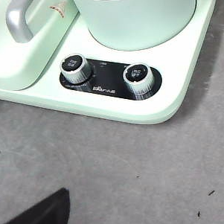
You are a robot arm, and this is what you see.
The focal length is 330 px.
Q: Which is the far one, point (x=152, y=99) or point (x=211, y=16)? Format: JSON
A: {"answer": "point (x=211, y=16)"}
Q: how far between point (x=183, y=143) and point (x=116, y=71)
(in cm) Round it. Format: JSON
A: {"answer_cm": 12}
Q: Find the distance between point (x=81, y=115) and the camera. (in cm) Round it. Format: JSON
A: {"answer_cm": 47}
